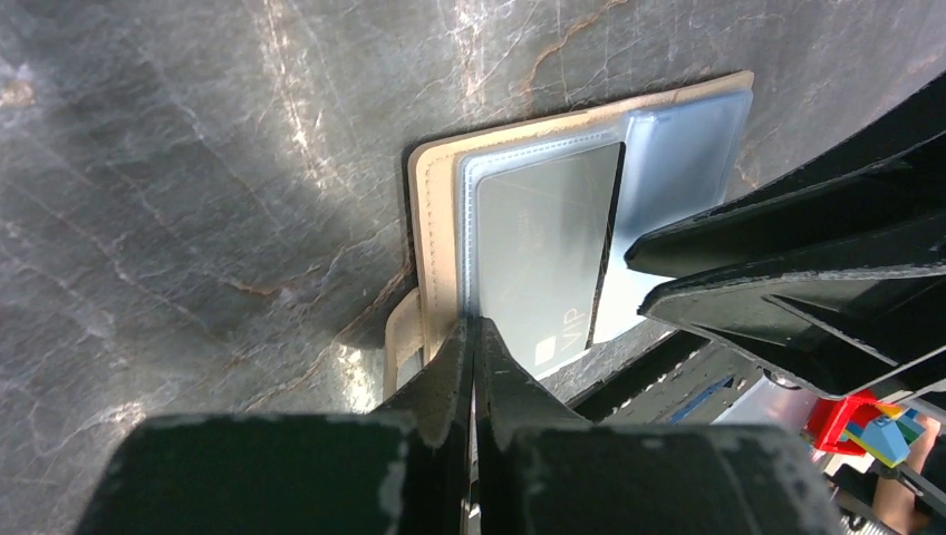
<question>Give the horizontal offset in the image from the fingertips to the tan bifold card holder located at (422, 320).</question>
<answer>Left 0.6in.</answer>
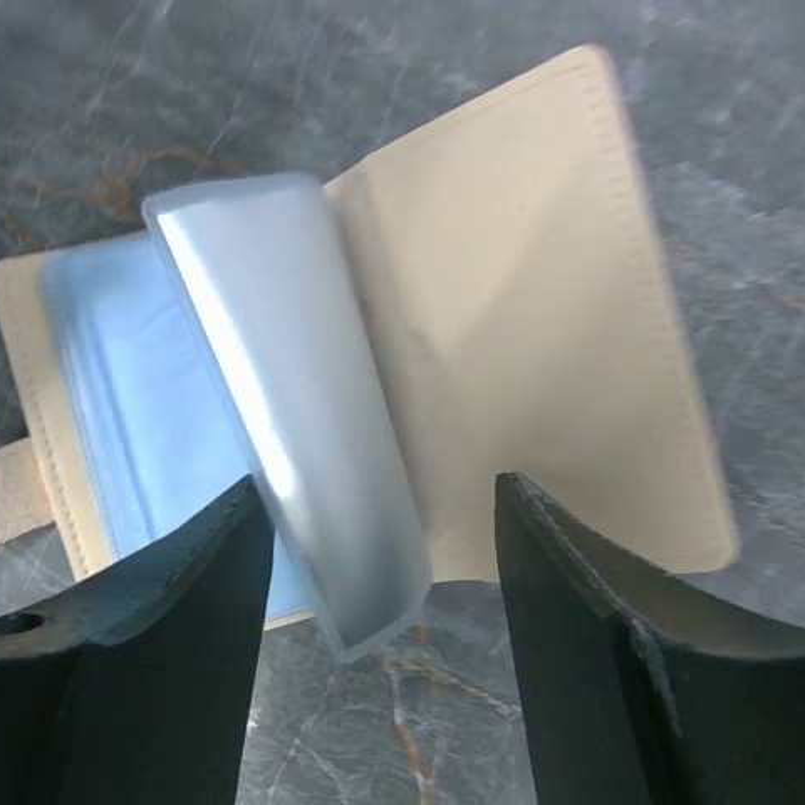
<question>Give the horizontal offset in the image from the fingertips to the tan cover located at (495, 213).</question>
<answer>Right 0.9in.</answer>
